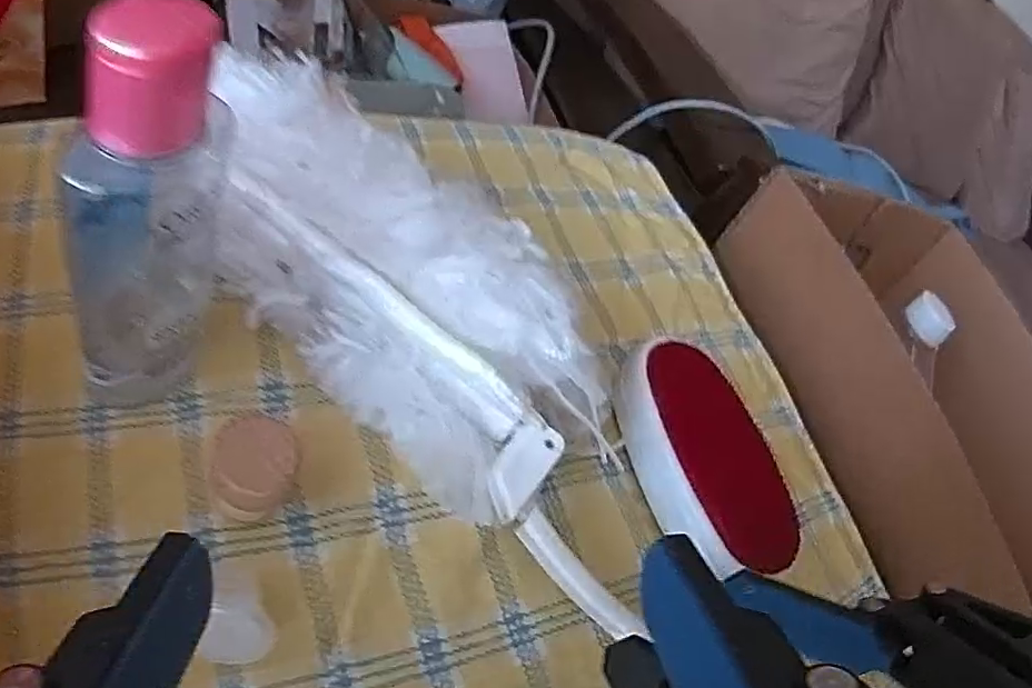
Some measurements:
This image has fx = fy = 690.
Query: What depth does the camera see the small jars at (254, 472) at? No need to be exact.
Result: 0.17 metres
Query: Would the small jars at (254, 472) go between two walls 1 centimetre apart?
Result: no
